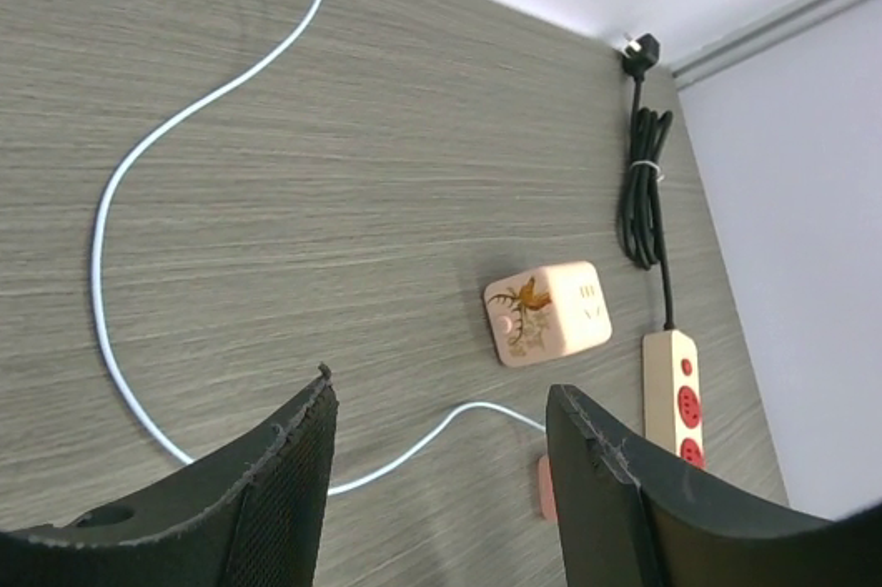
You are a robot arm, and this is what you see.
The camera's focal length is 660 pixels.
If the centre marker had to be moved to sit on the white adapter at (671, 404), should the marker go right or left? right
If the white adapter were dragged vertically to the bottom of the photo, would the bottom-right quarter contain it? yes
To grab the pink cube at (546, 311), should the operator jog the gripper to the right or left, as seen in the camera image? right
